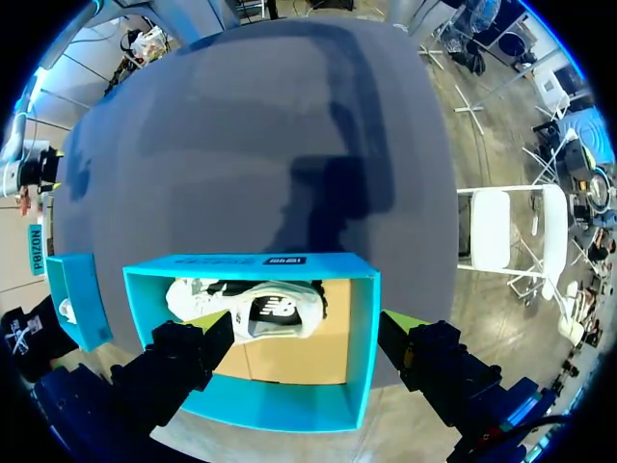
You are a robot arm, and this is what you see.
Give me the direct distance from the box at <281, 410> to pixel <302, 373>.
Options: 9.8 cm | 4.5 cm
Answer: 9.8 cm
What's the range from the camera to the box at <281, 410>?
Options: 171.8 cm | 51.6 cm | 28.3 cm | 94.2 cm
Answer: 28.3 cm
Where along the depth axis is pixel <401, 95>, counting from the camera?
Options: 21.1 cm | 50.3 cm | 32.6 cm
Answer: 32.6 cm
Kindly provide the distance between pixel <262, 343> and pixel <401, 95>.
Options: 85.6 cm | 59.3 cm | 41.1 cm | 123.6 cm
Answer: 59.3 cm
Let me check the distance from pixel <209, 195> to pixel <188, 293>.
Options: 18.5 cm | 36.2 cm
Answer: 18.5 cm
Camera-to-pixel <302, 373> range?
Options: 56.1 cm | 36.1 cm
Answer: 36.1 cm
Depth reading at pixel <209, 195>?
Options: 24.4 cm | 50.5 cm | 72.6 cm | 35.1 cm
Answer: 35.1 cm
